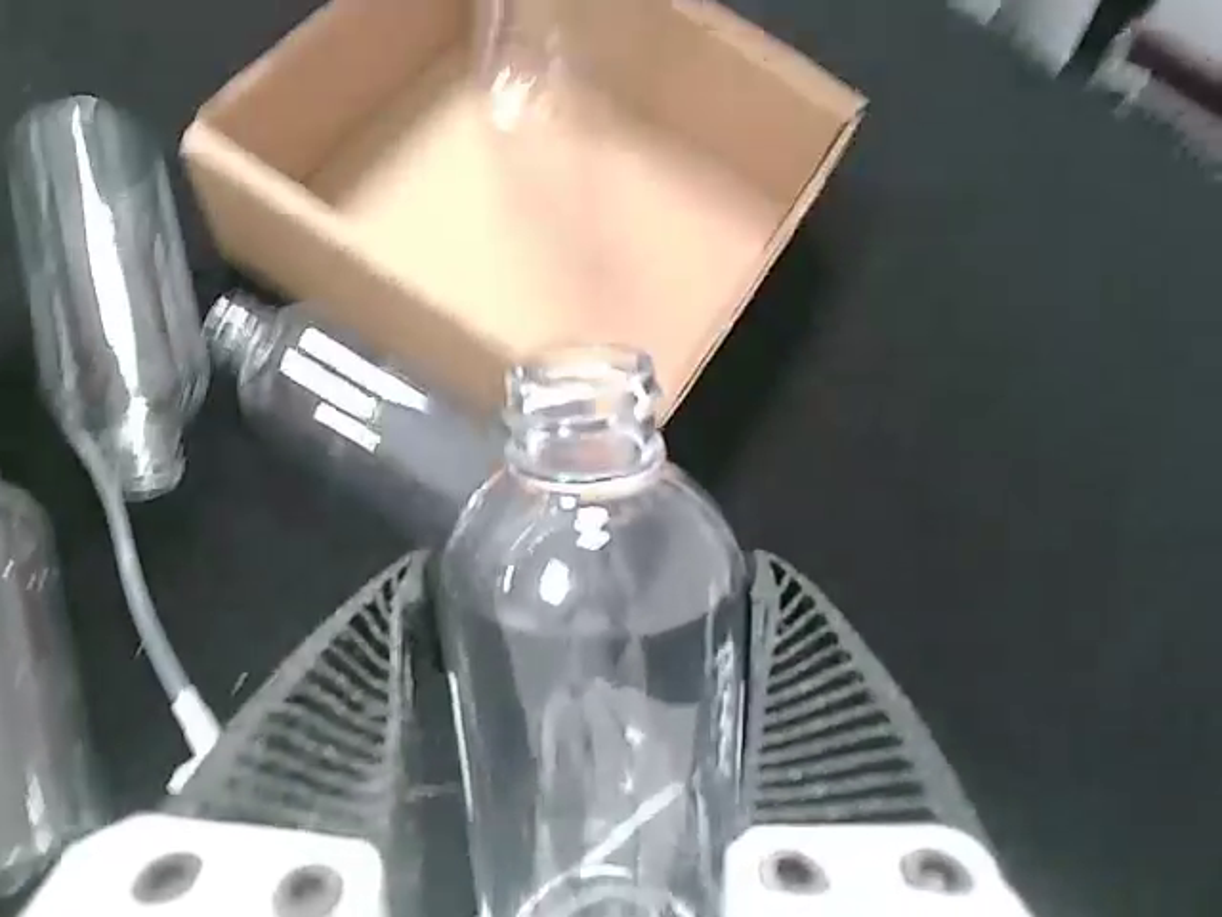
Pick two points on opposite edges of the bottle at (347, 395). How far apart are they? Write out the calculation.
Actual size ≈ 3.5 cm
Edge pixels: (306, 455), (374, 358)
Size in pixels = sqrt((374 - 306)^2 + (455 - 358)^2) = 118 px
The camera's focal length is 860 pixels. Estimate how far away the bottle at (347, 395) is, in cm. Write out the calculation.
Distance = focal length * actual size / size in pixels = 860 * 3.5 / 118 = 25.5 cm
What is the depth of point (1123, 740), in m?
0.27
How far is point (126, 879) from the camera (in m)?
0.07
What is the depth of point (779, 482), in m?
0.29
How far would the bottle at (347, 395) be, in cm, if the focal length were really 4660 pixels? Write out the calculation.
Distance = focal length * actual size / size in pixels = 4660 * 3.5 / 118 = 138.2 cm
